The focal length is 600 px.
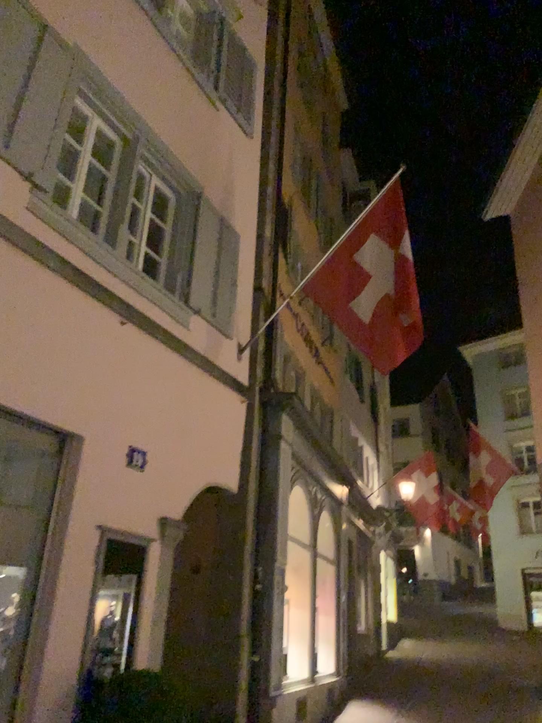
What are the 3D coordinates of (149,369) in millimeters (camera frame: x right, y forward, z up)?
(-957, 4812, -128)

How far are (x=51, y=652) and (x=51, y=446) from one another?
1.27 m

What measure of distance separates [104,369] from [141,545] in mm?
1302

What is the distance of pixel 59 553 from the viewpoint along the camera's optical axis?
3.76 m

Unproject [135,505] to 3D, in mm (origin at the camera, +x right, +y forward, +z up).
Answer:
(-980, 4410, -1105)

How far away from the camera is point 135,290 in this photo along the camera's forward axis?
4.77 metres

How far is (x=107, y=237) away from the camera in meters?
4.73

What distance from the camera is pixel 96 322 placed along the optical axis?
434 cm

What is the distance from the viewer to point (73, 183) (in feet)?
14.2

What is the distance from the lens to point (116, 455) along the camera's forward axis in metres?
4.31

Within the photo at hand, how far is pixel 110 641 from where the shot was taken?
3980 millimetres

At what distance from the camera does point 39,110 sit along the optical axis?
13.4 feet

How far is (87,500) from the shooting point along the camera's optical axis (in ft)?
13.1

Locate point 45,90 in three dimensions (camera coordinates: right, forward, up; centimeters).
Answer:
(-154, 415, 181)
